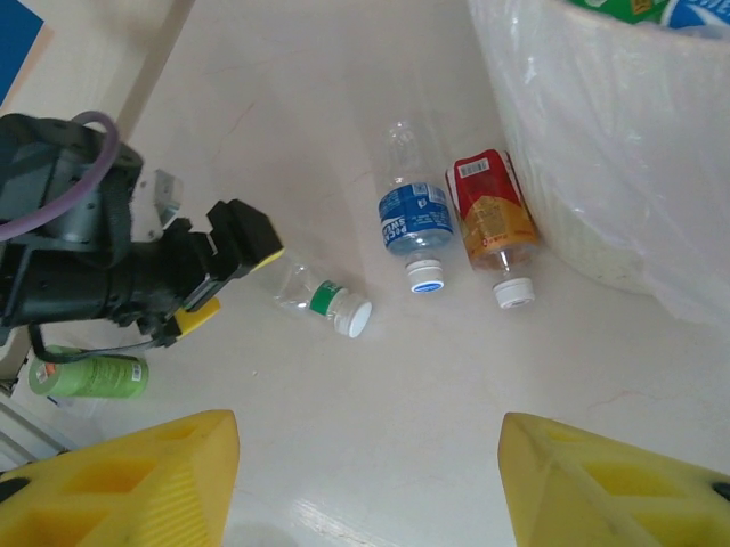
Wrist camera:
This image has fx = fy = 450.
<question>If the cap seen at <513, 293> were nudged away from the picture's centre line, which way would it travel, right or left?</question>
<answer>right</answer>
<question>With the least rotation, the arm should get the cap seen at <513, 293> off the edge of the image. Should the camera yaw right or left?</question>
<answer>left</answer>
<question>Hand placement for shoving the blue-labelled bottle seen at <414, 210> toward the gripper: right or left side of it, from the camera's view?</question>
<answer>right</answer>
